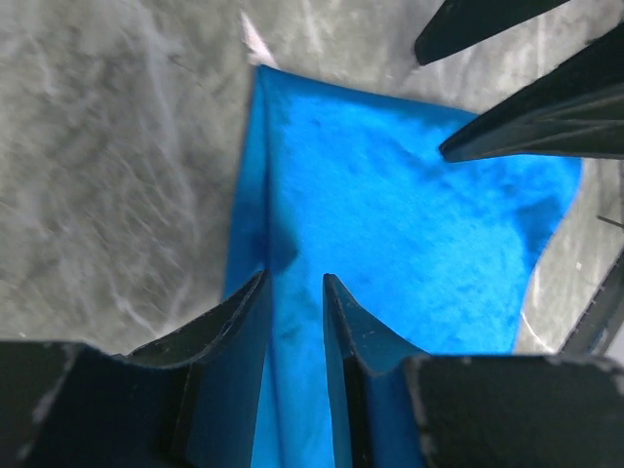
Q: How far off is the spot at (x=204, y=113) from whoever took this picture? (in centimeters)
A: 14.5
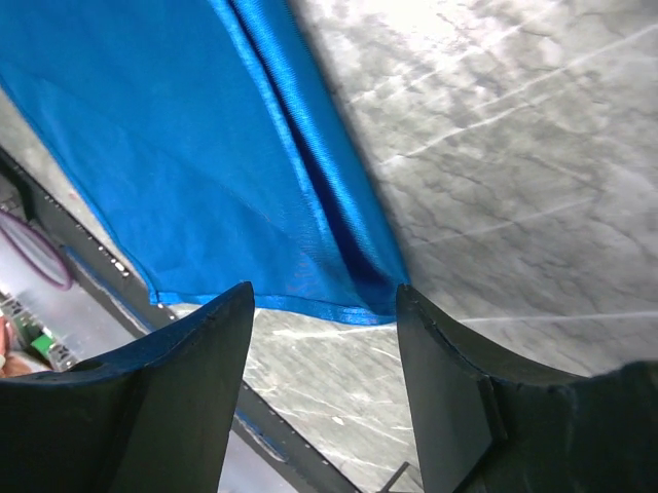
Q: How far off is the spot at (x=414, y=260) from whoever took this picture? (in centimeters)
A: 16.3
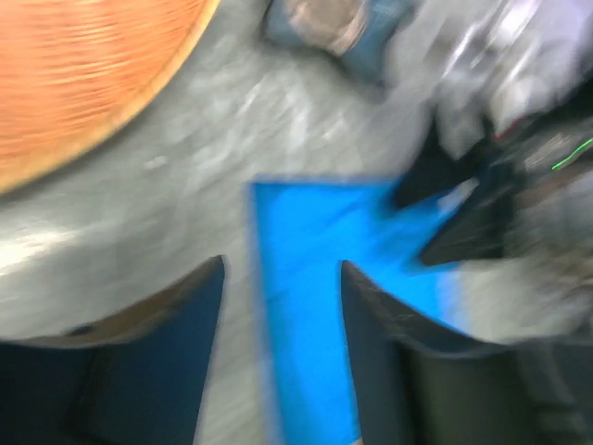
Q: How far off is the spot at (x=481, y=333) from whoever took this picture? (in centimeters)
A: 44.0
